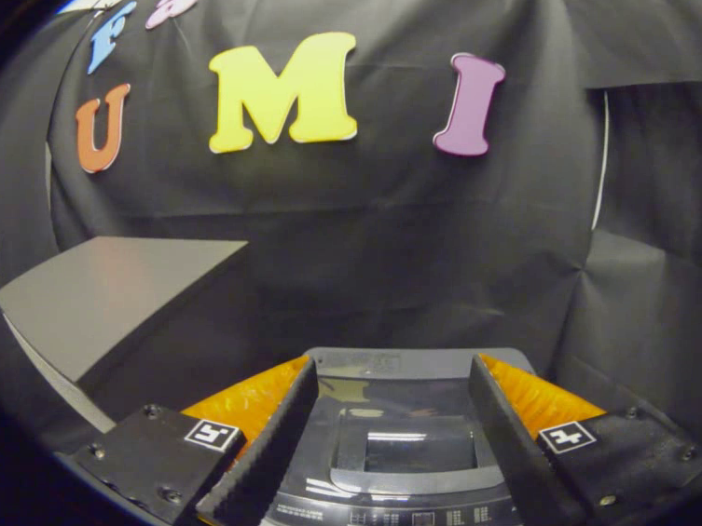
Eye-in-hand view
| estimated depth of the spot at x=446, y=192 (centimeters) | 66.9 |
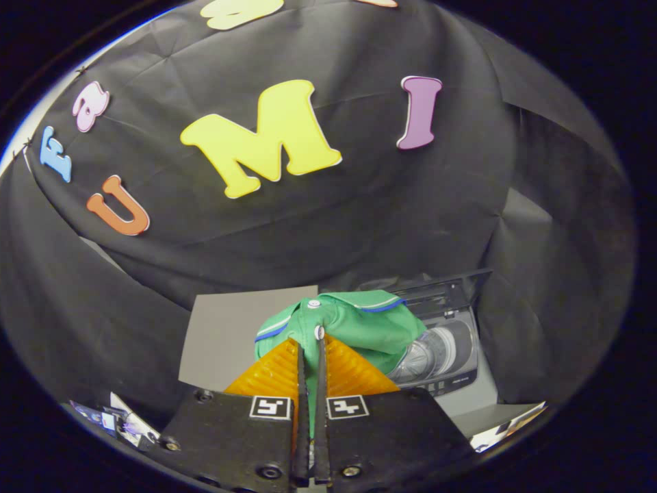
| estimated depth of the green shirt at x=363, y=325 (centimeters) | 14.7 |
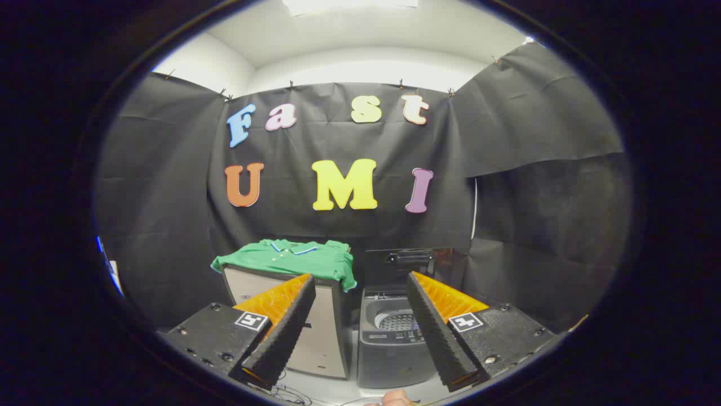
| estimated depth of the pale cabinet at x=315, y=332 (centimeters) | 36.2 |
